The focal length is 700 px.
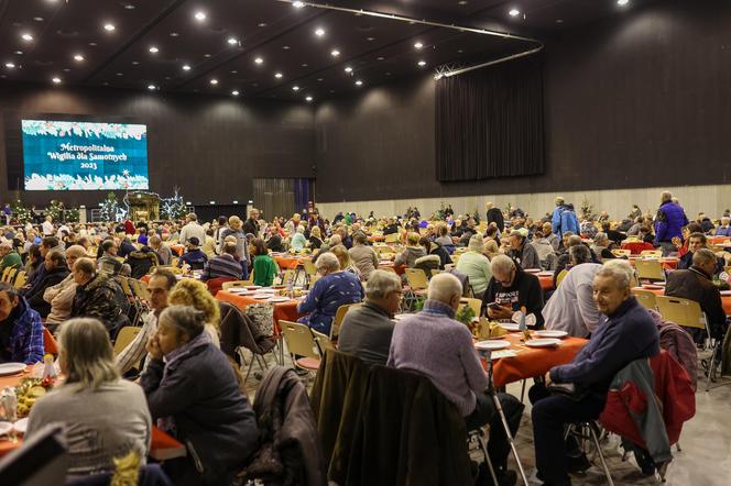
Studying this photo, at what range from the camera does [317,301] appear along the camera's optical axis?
5.95 m

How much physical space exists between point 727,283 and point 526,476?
3.65 m

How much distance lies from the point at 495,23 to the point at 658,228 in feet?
31.8

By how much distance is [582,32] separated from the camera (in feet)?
67.7

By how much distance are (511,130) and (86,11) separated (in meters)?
13.3

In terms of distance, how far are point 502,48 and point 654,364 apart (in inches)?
796

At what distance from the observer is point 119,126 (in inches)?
1051

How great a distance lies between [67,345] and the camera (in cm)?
240

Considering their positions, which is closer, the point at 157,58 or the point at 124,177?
the point at 157,58

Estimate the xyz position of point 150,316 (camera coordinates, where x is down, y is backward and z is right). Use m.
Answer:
(0.45, -4.32, -1.33)

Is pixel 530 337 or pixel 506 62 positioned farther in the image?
pixel 506 62

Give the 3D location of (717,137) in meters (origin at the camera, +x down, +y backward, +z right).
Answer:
(-2.66, -17.61, 8.89)

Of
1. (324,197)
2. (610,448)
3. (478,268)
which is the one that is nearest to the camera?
(610,448)

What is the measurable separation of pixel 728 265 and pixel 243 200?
79.2ft

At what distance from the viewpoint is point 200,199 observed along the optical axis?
29078 mm

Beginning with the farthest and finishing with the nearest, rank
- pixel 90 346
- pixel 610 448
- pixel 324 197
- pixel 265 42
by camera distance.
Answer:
pixel 324 197
pixel 265 42
pixel 610 448
pixel 90 346

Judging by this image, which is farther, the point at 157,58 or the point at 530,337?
the point at 157,58

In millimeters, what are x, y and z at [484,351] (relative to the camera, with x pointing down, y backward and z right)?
(628, -4031, 691)

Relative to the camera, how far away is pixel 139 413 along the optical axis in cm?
243

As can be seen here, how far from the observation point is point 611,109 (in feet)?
66.1

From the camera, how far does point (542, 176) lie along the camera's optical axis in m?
22.5

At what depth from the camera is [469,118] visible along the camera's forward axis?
2456 centimetres

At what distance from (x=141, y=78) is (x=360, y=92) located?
9.04 metres
